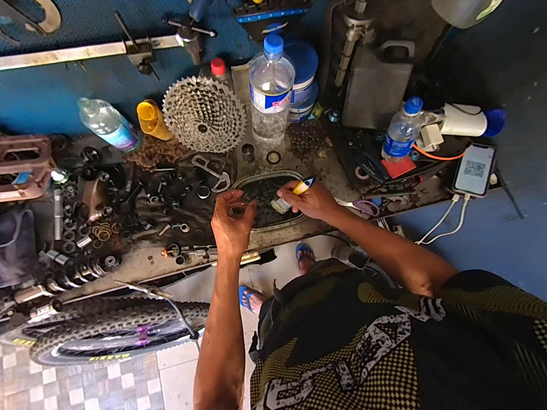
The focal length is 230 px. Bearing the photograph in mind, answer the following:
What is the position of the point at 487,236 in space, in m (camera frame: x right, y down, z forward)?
(0.643, 0.094, 0.698)

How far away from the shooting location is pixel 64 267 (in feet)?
1.796

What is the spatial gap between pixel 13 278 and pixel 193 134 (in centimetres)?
52.5

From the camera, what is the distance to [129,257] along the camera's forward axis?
58.9 centimetres

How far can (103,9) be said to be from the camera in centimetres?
38.3

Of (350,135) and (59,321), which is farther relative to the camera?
(59,321)

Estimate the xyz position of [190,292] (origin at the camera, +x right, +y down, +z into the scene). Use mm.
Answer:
(-486, 510, 1366)

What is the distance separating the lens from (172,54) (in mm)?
484

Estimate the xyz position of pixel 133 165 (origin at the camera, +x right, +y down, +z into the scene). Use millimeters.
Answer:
(-377, -107, 627)

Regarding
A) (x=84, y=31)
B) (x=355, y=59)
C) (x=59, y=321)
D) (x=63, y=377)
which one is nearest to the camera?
(x=84, y=31)

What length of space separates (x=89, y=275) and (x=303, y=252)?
1061 mm

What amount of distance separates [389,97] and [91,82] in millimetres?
668

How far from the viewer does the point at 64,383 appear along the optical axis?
124.1 cm

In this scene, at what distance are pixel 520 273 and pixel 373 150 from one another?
21.82 inches

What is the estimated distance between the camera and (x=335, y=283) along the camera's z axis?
427 millimetres

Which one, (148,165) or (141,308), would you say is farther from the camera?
(141,308)

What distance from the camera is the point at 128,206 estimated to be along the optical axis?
0.605m

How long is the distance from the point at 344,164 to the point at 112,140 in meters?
0.595

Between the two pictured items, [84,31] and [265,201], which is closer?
[84,31]

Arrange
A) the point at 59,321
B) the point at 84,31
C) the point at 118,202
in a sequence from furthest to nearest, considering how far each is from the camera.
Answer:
the point at 59,321 → the point at 118,202 → the point at 84,31

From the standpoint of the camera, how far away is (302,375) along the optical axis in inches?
10.30

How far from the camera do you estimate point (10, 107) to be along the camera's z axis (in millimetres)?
511

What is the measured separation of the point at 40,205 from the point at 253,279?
102.0 centimetres
